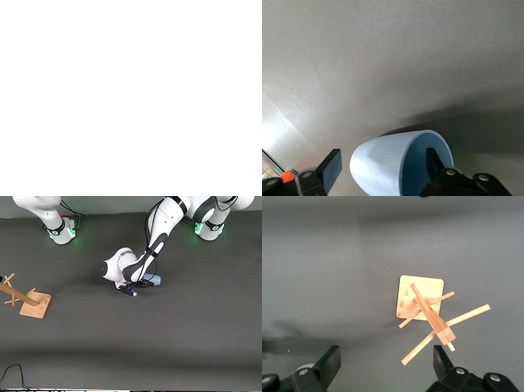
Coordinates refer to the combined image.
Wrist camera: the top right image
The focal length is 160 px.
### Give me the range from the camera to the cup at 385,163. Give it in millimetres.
Close to 134 millimetres.

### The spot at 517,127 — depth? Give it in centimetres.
Close to 12.1 centimetres.

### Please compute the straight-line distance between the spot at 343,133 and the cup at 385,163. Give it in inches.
Approximately 6.5 inches.

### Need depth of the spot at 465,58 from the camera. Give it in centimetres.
Looks like 11.4 centimetres.

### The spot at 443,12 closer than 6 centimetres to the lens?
no

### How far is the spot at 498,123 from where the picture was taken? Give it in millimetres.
127 millimetres from the camera.

